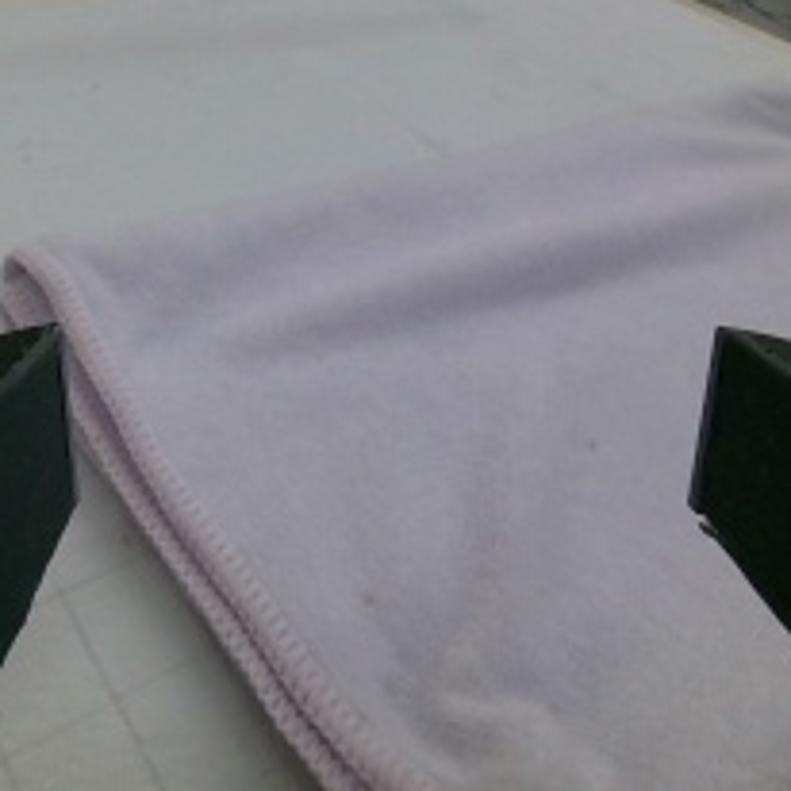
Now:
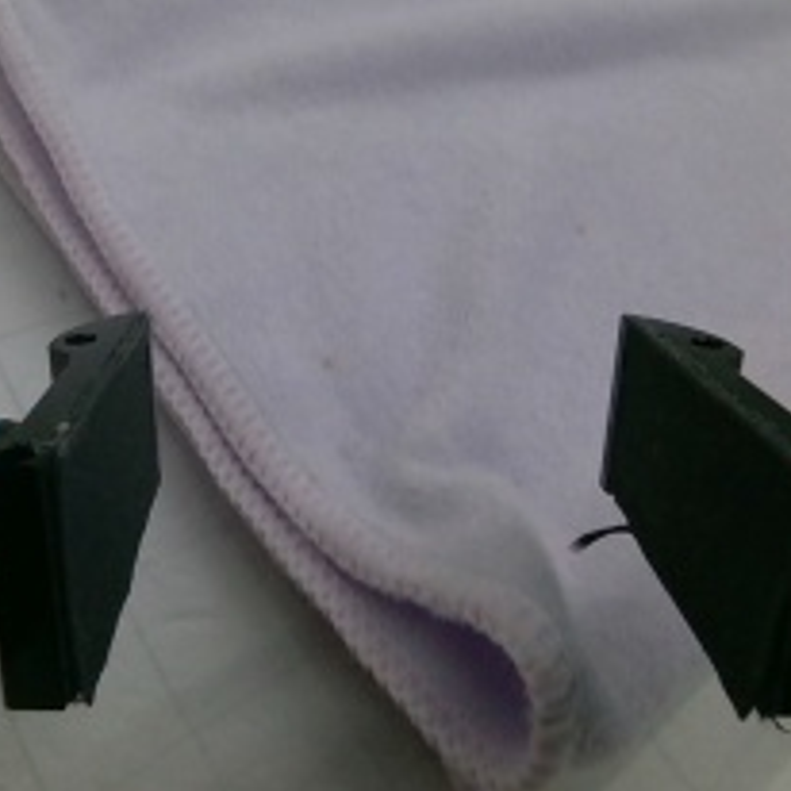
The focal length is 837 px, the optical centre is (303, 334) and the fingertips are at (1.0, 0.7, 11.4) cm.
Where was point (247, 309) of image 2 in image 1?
[294, 551]
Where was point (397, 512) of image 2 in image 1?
[441, 748]
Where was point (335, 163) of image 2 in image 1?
[364, 401]
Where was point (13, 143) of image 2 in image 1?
[82, 408]
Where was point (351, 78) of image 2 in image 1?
[373, 318]
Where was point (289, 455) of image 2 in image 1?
[339, 693]
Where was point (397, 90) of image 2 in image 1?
[418, 323]
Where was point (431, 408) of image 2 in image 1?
[467, 638]
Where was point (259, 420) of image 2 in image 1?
[309, 661]
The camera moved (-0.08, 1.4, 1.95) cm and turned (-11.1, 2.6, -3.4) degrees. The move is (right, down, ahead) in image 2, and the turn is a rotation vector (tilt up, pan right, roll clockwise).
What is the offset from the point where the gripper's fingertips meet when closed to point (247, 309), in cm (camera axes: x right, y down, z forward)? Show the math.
Match in image 1: (294, 551)
Lens distortion: small
Without the rotation = (294, 551) rotated by (11.1, -2.6, 3.4) degrees = (249, 383)
Parallax in y = 383 - 309 = 74 px
Pixels from centre = 383 - 334 = 49 px
Depth = (focal length × move down - pixels from centre × move ahead) / parallax = (837 × 1.4 - 49 × 1.95) / 74 = (1171.8 - 95.55) / 74 = 1076.25 / 74 = 14.5 cm
Right of the camera = (x - centre x) × depth / focal length = (247 - 303) × 14.5 / 837 = -1.0 cm
Down from the camera = (y - centre y) × depth / focal length = (309 - 334) × 14.5 / 837 = -0.4 cm
From the fingertips = (right, down, depth) - fingertips = (-1.0, -0.4, 14.5) - (1.0, 0.7, 11.4) = (-2.0, -1.1, 3.1) cm
Between the fingers? no
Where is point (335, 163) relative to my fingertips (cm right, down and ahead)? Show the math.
Match in image 1: (364, 401)
Lens distortion: small
Without the rotation = (364, 401) rotated by (11.1, -2.6, 3.4) degrees = (327, 241)
Parallax in y = 241 - 163 = 78 px
Pixels from centre = 241 - 334 = -93 px
Depth = (focal length × move down - pixels from centre × move ahead) / parallax = (837 × 1.4 - (-93) × 1.95) / 78 = (1171.8 - (-181.35)) / 78 = 1353.15 / 78 = 17.3 cm
Right of the camera = (x - centre x) × depth / focal length = (335 - 303) × 17.3 / 837 = 0.7 cm
Down from the camera = (y - centre y) × depth / focal length = (163 - 334) × 17.3 / 837 = -3.5 cm
From the fingertips = (right, down, depth) - fingertips = (0.7, -3.5, 17.3) - (1.0, 0.7, 11.4) = (-0.3, -4.2, 5.9) cm
Between the fingers? no
